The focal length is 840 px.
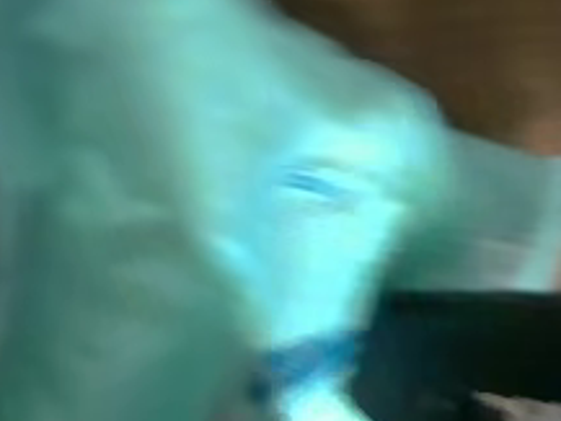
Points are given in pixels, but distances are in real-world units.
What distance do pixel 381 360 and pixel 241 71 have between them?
4.7 cm

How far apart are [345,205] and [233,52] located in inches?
1.06

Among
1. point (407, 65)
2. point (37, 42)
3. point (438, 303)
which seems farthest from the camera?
point (407, 65)

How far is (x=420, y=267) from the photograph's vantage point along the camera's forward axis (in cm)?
12.0

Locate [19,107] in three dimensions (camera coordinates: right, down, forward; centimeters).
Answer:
(-2.4, -0.9, 7.8)

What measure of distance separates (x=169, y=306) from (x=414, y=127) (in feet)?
0.138

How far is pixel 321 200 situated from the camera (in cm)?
10.2

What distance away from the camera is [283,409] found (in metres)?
0.107

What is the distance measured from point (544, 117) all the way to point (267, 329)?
9.8 cm

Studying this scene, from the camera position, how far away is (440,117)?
0.479 feet

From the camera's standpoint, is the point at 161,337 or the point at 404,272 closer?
the point at 161,337

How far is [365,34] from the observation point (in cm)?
12.4

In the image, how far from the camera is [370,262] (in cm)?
11.2

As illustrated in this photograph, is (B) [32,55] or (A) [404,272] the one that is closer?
(B) [32,55]

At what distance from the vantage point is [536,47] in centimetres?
16.2

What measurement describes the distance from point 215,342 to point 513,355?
3.8 cm

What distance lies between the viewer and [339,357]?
115mm

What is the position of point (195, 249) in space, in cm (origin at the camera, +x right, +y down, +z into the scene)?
(-0.9, 0.4, 8.8)

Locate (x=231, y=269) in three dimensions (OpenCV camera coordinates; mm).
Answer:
(-5, 7, 93)

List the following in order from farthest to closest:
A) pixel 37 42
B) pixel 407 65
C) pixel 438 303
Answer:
1. pixel 407 65
2. pixel 438 303
3. pixel 37 42

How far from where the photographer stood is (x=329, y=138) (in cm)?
9.9

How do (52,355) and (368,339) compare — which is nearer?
(52,355)
